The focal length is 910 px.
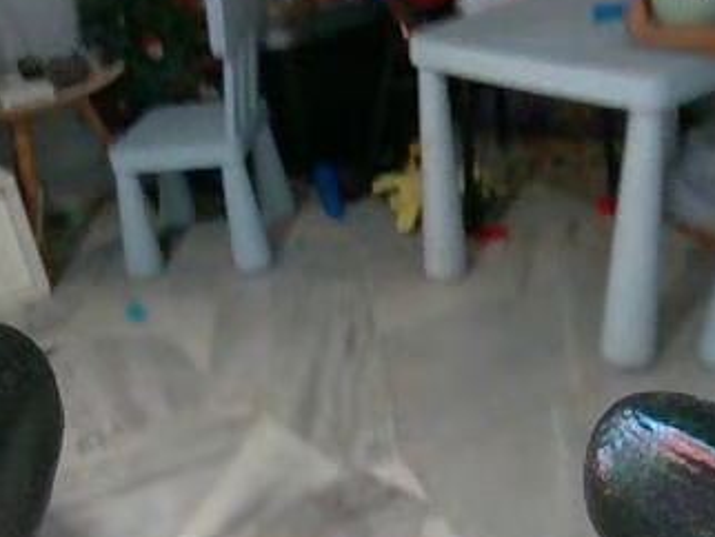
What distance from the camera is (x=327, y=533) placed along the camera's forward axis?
3.860 feet

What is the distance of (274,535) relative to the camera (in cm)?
118.4

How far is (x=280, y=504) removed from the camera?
123.6cm

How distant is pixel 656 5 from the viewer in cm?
135.7

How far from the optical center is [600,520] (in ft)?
0.340

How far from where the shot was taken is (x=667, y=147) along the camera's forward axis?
1.307 metres

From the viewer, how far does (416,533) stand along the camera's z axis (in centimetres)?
116.3
